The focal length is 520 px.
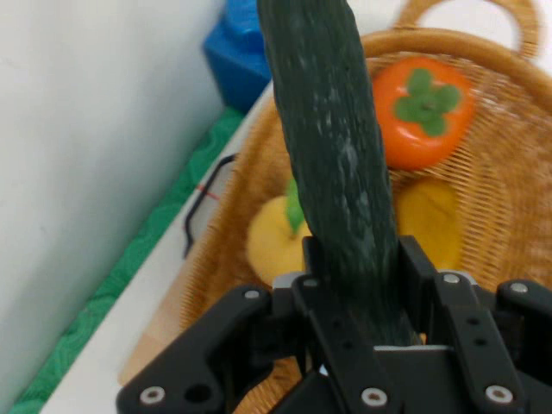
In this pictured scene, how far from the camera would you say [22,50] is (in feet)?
1.483

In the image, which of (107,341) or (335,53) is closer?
(335,53)

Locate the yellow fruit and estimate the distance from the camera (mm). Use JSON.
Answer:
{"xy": [274, 237], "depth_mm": 376}

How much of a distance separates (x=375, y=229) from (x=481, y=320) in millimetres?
58

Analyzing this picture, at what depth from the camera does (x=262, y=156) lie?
42.6 cm

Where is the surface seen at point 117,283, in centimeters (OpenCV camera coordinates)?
(-20.8, 10.1, 68.7)

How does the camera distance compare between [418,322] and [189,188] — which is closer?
[418,322]

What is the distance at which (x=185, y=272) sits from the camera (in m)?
0.457

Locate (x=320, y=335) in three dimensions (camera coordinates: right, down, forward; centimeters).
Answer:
(1.0, 2.8, 11.4)

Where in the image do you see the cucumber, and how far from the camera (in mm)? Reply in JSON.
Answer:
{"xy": [332, 164], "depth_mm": 167}

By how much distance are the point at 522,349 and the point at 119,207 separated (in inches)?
22.92

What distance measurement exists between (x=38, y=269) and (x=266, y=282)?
0.324 metres

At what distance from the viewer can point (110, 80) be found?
1.806 ft

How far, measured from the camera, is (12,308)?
57.2 cm

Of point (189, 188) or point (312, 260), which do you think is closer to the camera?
point (312, 260)

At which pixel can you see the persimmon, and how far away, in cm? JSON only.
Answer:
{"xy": [425, 111], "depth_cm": 40.3}

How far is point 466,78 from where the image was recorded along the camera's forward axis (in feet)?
1.409

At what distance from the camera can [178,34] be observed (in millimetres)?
615

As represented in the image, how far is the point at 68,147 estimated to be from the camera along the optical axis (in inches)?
21.09

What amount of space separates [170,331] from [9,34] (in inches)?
11.09
